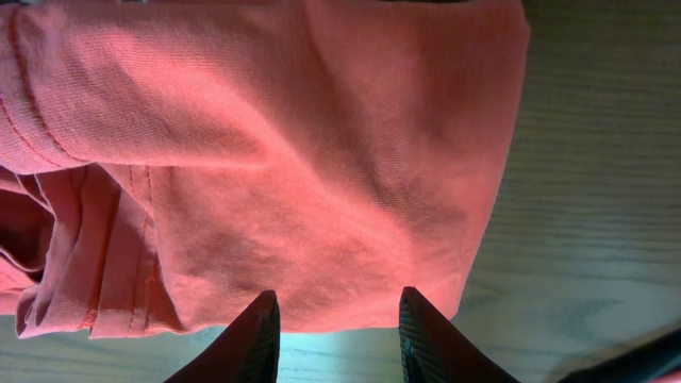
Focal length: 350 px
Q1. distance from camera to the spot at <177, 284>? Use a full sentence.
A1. The spot at <177, 284> lies at roughly 16.6 cm from the camera.

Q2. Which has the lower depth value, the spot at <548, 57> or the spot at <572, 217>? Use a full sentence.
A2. Between the spot at <548, 57> and the spot at <572, 217>, the one that comes first in depth is the spot at <548, 57>.

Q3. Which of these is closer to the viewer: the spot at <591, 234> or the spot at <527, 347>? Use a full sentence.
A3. Checking the spot at <591, 234> against the spot at <527, 347>, the one with less depth is the spot at <591, 234>.

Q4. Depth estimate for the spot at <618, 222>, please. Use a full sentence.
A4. In this image, the depth of the spot at <618, 222> is roughly 18.0 cm.

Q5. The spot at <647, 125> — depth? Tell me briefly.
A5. The depth of the spot at <647, 125> is 15.3 cm.

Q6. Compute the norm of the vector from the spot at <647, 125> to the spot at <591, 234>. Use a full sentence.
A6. From the spot at <647, 125> to the spot at <591, 234> it is 6.1 cm.

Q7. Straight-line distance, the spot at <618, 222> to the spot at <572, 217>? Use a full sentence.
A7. Between the spot at <618, 222> and the spot at <572, 217>, the distance is 2.6 cm.

